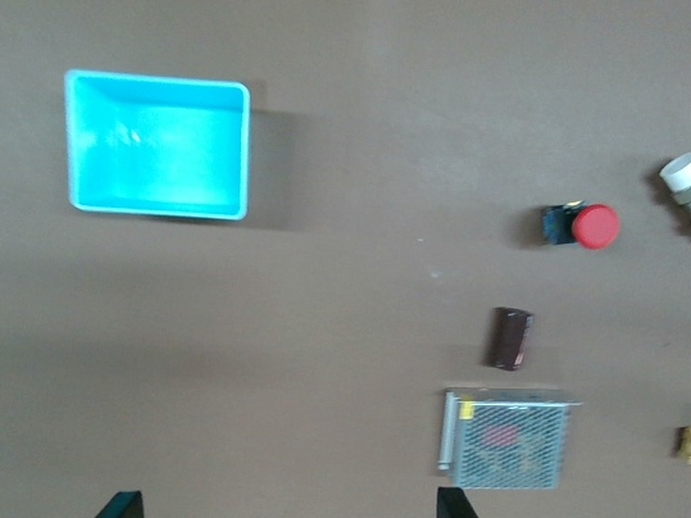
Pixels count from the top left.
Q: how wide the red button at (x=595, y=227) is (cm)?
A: 3.9 centimetres.
